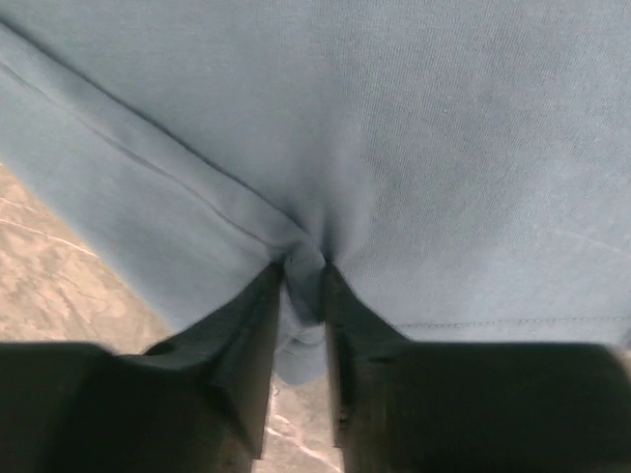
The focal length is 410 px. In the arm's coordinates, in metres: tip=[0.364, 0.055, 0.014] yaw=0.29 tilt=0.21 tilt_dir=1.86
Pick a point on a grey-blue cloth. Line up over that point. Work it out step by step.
Grey-blue cloth: pixel (427, 133)
Where the gripper would land: (300, 272)
Error right in the image: about 0.037 m
Error up in the image: about 0.055 m
Image right, in the arm's axes = (cos(yaw), sin(yaw)) = (cos(0.29), sin(0.29)) = (0.958, 0.286)
Image up, in the arm's axes = (-sin(yaw), cos(yaw)) = (-0.286, 0.958)
Move = error right * image right + error up * image up = 0.037 * (0.958, 0.286) + 0.055 * (-0.286, 0.958) = (0.020, 0.063) m
Target = tip + move = (0.364, 0.055) + (0.020, 0.063) = (0.384, 0.118) m
Length of the move = sqrt(0.020^2 + 0.063^2) = 0.066 m
Lined up before moving (within 0.02 m)? 0.066 >= 0.02, so no
